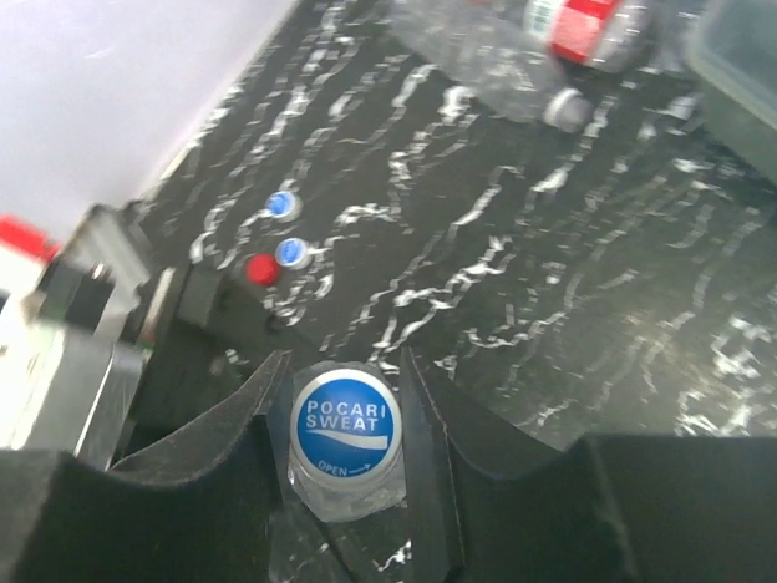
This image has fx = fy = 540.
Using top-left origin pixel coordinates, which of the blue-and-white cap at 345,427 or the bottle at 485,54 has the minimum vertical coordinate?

the bottle

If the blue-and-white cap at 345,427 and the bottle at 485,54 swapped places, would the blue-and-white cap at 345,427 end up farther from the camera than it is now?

yes

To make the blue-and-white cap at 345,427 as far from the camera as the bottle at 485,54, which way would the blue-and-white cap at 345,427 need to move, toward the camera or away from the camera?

away from the camera

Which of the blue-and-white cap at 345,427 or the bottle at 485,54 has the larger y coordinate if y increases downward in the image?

the blue-and-white cap

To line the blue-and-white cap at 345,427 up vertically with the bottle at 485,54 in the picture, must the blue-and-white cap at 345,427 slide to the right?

yes

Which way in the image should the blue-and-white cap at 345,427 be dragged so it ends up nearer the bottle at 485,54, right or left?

right

